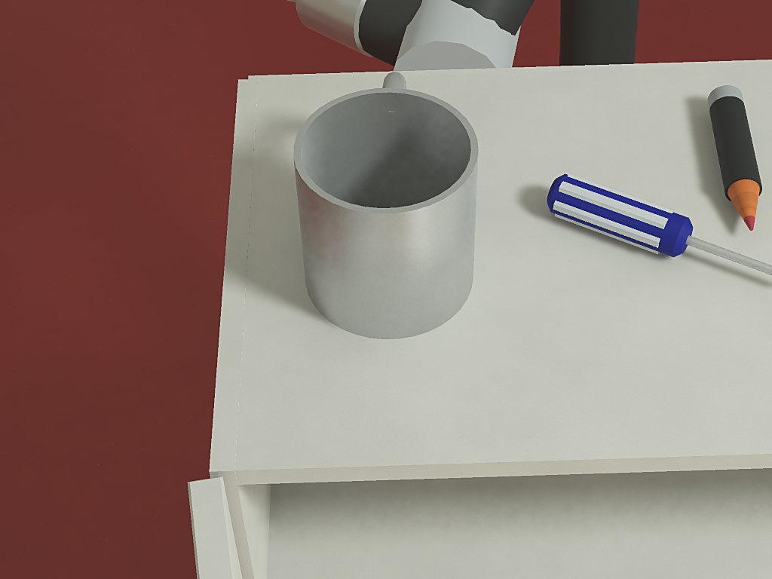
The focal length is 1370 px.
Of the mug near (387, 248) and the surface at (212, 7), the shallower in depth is the mug near (387, 248).
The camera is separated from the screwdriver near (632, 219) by 61.0 cm.
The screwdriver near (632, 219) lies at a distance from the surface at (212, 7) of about 262.4 cm.
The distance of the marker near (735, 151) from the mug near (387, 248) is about 19.3 cm.
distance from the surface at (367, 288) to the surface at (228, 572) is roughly 12.9 cm
